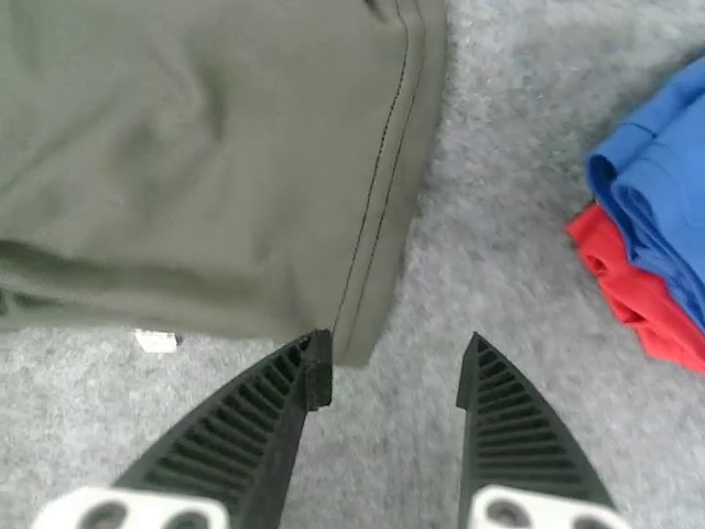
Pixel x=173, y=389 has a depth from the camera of 20.7 cm.
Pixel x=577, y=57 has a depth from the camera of 20.2 cm.
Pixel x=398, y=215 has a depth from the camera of 20.5 cm.
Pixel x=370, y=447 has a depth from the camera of 21.3 cm.
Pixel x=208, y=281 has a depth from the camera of 20.4 cm.
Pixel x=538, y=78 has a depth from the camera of 20.2 cm.
